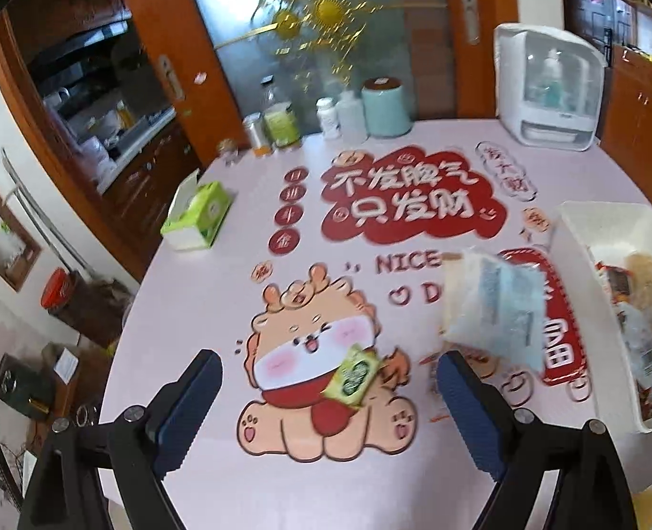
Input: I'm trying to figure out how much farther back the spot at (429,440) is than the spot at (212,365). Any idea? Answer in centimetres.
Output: 15.1 cm
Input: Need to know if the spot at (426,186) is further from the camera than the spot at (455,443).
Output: Yes
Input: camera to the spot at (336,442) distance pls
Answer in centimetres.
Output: 27.3 cm
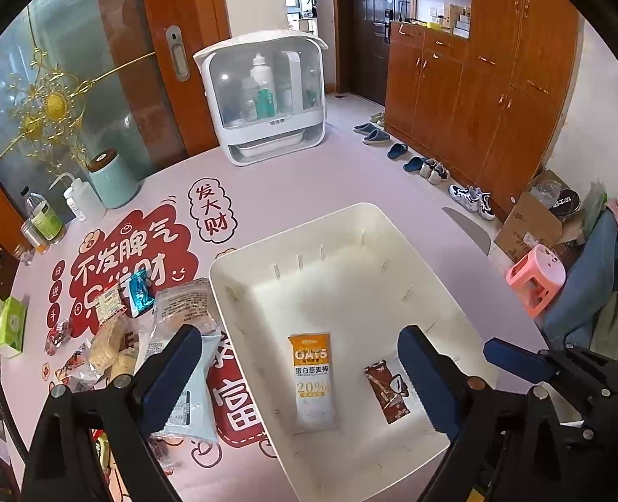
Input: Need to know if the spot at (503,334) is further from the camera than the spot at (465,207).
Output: No
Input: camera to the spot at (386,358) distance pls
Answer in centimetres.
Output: 31.0 cm
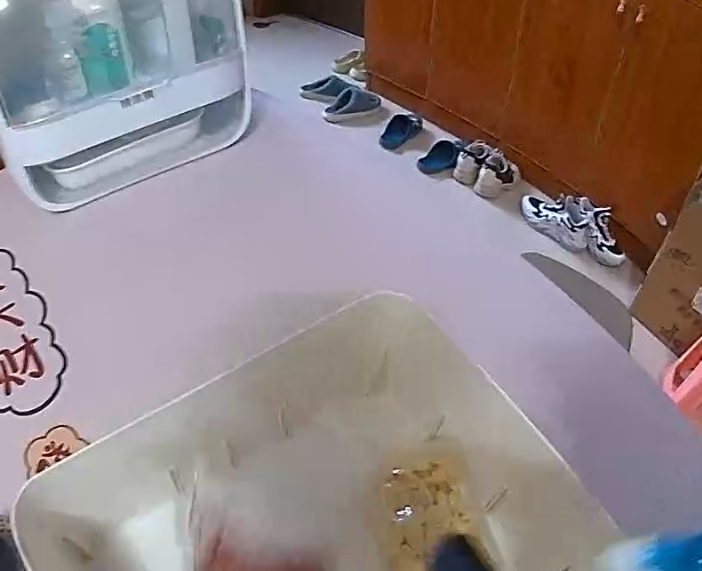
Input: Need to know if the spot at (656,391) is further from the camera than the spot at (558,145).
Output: No
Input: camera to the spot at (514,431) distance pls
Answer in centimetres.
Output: 27.5 cm
